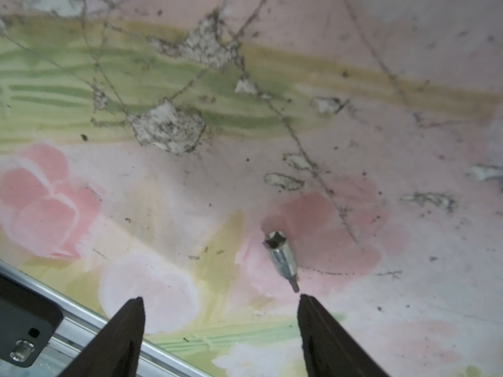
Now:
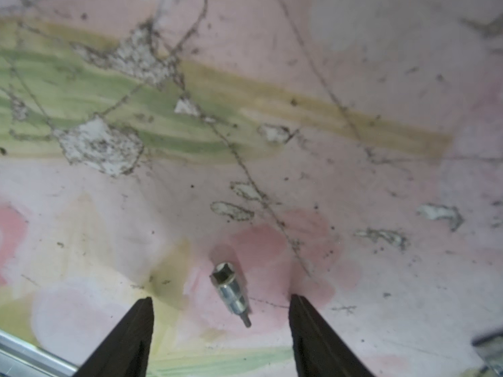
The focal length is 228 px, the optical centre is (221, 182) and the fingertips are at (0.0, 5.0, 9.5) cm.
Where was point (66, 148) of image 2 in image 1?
[138, 131]
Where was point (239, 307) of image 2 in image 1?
[290, 270]
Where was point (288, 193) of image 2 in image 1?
[337, 161]
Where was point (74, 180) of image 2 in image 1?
[143, 160]
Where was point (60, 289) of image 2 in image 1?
[126, 261]
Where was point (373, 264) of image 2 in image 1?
[420, 228]
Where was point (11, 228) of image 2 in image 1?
[87, 206]
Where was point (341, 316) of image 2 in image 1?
[386, 282]
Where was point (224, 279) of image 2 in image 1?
[276, 245]
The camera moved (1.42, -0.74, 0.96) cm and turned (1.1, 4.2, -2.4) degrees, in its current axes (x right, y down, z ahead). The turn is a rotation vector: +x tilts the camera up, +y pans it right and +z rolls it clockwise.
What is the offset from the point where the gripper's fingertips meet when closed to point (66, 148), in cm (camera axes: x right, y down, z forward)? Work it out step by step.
Same point in image 1: (138, 131)
Lens distortion: small
Corrected for the turn = (138, 131) rotated by (-1.1, -4.2, 2.4) degrees = (121, 130)
Parallax in x = 121 - 66 = 55 px
Pixels from centre = 121 - 221 = -100 px
Depth = (focal length * move right - pixels from centre * move ahead) / parallax = (228 * 1.42 - (-100) * 0.96) / 55 = (323.76 - (-96)) / 55 = 419.76 / 55 = 7.6 cm
Right of the camera = (x - centre x) * depth / focal length = (66 - 221) * 7.6 / 228 = -5.2 cm
Down from the camera = (y - centre y) * depth / focal length = (148 - 182) * 7.6 / 228 = -1.1 cm
Offset = (right, down, depth) - fingertips = (-5.2, -1.1, 7.6) - (0.0, 5.0, 9.5) = (-5.2, -6.1, -1.9) cm
If I closed now, would that point be between the fingertips? no
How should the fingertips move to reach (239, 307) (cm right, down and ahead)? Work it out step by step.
Same point in image 1: (290, 270)
Lens distortion: small
Corrected for the turn = (290, 270) rotated by (-1.1, -4.2, 2.4) degrees = (269, 276)
Parallax in y = 276 - 307 = -31 px
Pixels from centre = 276 - 182 = 94 px
Depth = (focal length * move down - pixels from centre * move ahead) / parallax = (228 * (-0.74) - 94 * 0.96) / (-31) = (-168.72 - 90.24) / (-31) = -258.96 / (-31) = 8.4 cm
Right of the camera: about 0.7 cm
Down from the camera: about 4.3 cm
Offset = (right, down, depth) - fingertips = (0.7, 4.3, 8.4) - (0.0, 5.0, 9.5) = (0.7, -0.7, -1.1) cm
If I closed now, would that point be between the fingertips? maybe
